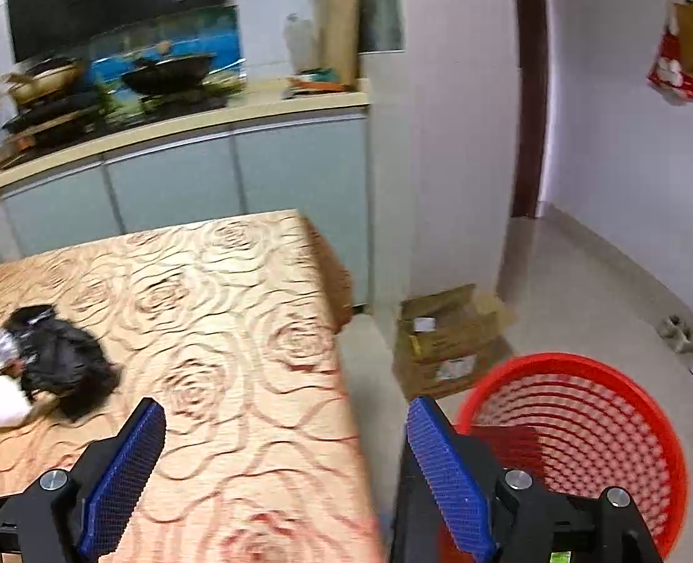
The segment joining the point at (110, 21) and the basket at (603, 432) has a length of 166 cm.
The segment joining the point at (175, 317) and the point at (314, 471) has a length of 21 cm.
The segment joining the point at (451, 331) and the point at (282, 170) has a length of 63 cm.
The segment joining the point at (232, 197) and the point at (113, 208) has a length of 35 cm.
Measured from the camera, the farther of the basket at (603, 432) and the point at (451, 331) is the point at (451, 331).
